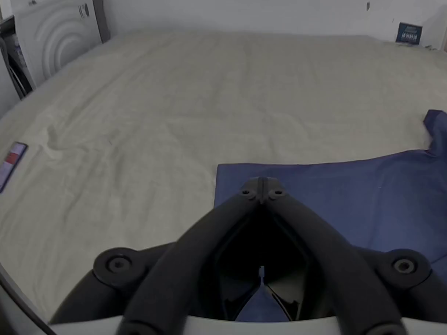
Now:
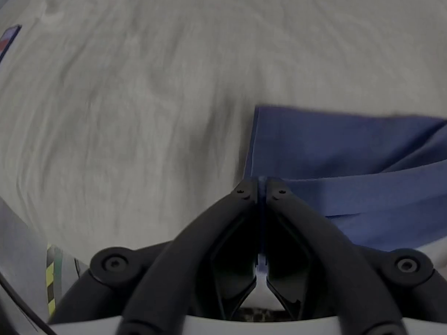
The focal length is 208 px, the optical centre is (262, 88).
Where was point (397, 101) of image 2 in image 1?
hidden
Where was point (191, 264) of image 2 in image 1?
on the gripper
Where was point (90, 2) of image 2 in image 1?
[84, 147]
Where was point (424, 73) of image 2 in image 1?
[392, 204]
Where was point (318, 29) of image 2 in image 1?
hidden
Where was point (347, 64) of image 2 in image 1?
hidden
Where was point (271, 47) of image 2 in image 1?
hidden
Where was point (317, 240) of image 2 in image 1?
on the gripper
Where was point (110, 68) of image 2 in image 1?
[102, 222]
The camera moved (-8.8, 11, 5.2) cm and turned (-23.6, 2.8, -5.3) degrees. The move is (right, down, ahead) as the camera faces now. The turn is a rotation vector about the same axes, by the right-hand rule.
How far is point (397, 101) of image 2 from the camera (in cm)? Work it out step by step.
In image 1: hidden, so can't triangulate
Depth by eye ≈ 24.3 cm
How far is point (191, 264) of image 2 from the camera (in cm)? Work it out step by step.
In image 1: it moves with the camera, so can't triangulate
Depth by eye ≈ 4.4 cm
